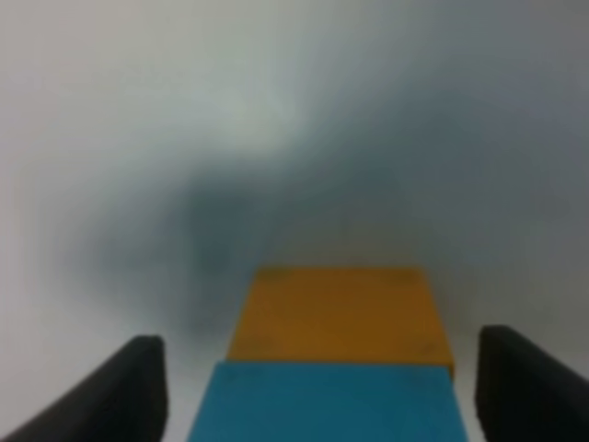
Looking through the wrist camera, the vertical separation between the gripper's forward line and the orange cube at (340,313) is 1.7 centimetres up.
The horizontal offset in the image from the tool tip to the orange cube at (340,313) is 0.5 centimetres right.
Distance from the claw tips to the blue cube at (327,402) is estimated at 3.5 centimetres.
